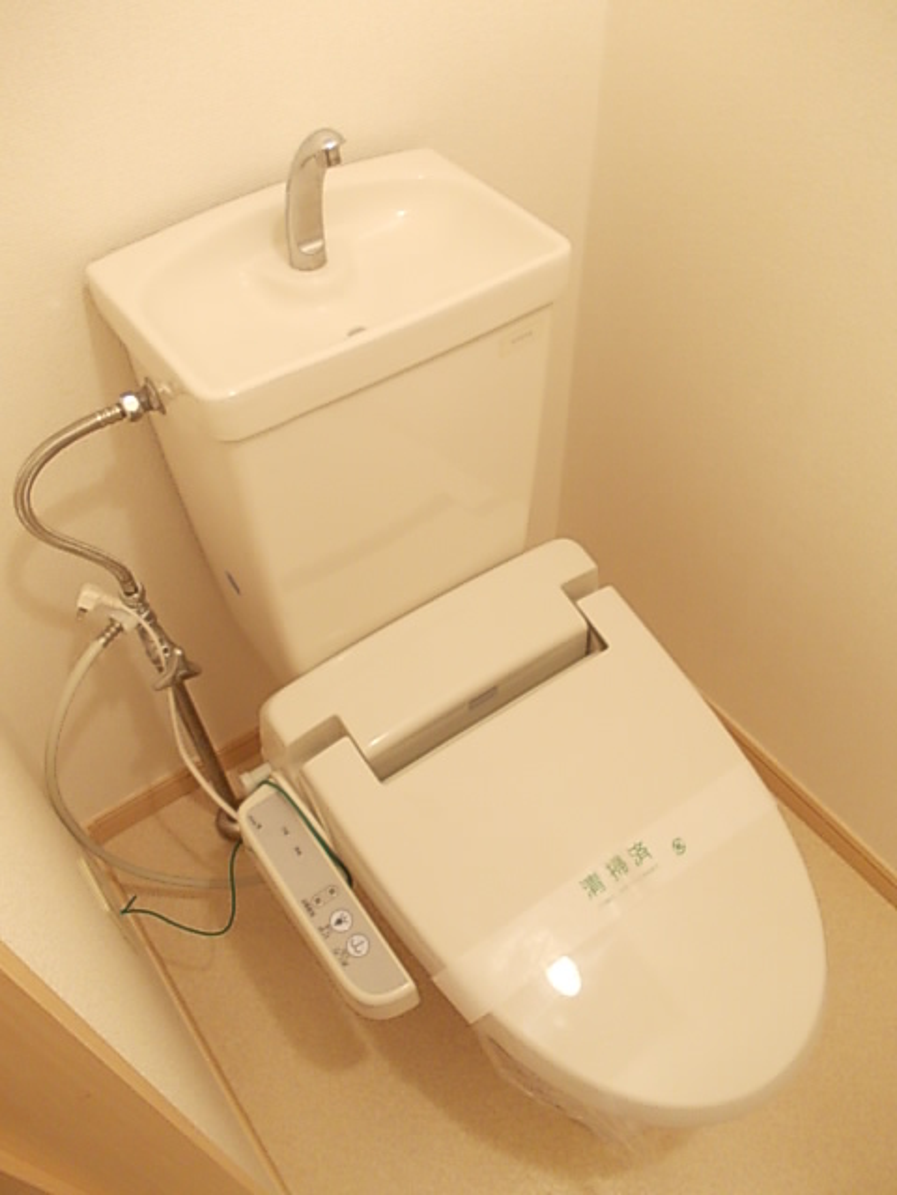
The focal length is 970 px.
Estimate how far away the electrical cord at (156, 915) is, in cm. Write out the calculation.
Endpoints: (119, 913), (240, 850)
Physical span ≈ 14.8 cm
Apparent span = √((240 − 119)² + (913 − 850)²) = 136 px
Distance = focal length × physical span ÷ apparent span = 970 × 14.8 ÷ 136 = 105.6 cm
